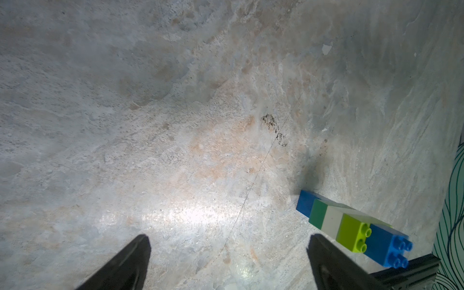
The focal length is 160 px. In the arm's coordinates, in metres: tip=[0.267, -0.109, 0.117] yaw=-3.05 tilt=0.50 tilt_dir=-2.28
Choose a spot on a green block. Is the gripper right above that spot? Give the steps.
Green block: pixel (355, 230)
Going straight down, the gripper lands at: (196, 180)
Gap right in the picture ≈ 0.151 m
Gap up in the picture ≈ -0.041 m
Picture right, in the arm's axes = (cos(yaw), sin(yaw)) = (cos(-3.05), sin(-3.05)) = (-0.996, -0.091)
Picture up, in the arm's axes = (-sin(yaw), cos(yaw)) = (0.091, -0.996)
Move = gap right × picture right + gap up × picture up = 0.151 × (-0.996, -0.091) + (-0.041) × (0.091, -0.996) = (-0.154, 0.027) m
Goal = tip + move = (0.267, -0.109) + (-0.154, 0.027) = (0.113, -0.082) m
Length of the move = √((-0.154)² + 0.027²) = 0.156 m
Lined up (within 0.02 m)? 0.156 ≥ 0.02, so no
